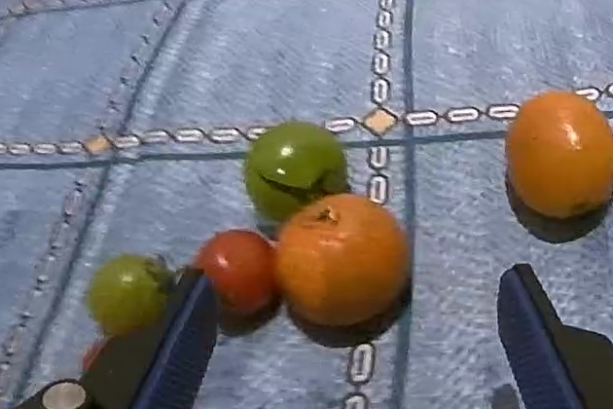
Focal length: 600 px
From the big green tomato located at 295,165, the spot where the orange located at 343,257 is lies, in the camera's frame, 2 cm to the right, 2 cm down and 3 cm back.
The horizontal direction the red tomato located at 235,257 must move in the image to reach the orange located at 343,257 is right.
The vertical direction in the picture that takes the big green tomato located at 295,165 to the red tomato located at 235,257 is down.
